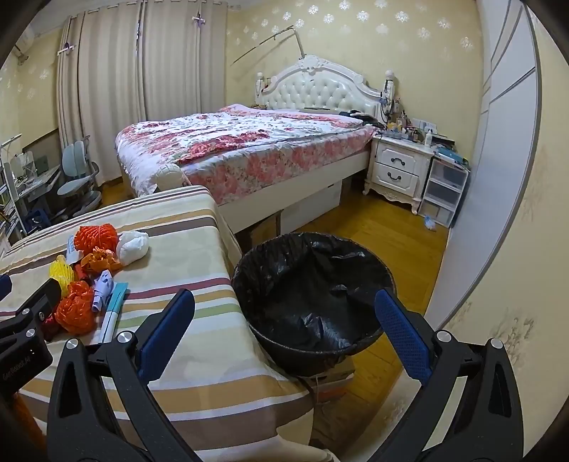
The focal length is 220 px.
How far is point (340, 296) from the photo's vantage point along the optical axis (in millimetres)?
420

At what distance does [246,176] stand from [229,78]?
2.929 m

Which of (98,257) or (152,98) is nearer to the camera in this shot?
(98,257)

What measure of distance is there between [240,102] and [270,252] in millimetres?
3352

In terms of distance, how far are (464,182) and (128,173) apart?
7.176 ft

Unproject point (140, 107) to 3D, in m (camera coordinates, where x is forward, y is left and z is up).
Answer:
(2.003, 1.822, 1.538)

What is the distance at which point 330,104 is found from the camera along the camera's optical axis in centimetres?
204.1

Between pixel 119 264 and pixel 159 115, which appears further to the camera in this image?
pixel 159 115

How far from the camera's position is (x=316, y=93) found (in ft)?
6.858

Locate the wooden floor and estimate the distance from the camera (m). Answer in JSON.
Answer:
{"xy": [391, 234], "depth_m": 1.399}

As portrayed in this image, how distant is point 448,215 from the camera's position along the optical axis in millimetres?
1428

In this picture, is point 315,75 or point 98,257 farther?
point 315,75

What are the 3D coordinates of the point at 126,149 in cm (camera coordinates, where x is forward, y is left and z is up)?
(104.1, 98.8, 49.9)

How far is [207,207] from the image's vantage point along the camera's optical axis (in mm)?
404

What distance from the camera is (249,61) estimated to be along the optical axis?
8.303ft

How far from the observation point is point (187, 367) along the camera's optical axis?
0.516 feet

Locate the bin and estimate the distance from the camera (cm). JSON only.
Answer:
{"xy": [313, 284], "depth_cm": 44.3}

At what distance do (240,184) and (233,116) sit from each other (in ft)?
5.021

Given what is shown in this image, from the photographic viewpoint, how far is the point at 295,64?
6.801 feet
